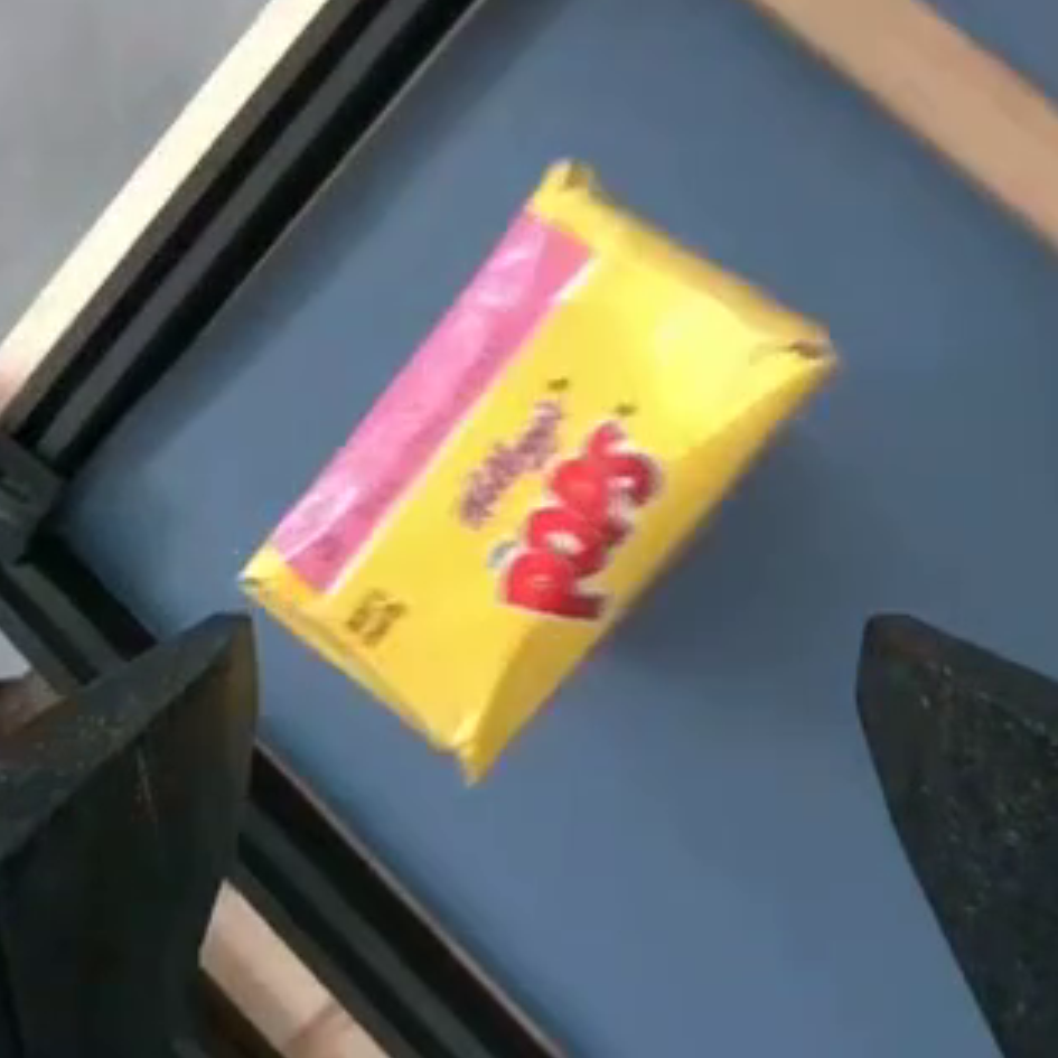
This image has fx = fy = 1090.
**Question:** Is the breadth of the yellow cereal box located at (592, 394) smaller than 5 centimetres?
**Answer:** yes

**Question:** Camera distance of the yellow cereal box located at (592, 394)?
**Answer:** About 126 millimetres from the camera.

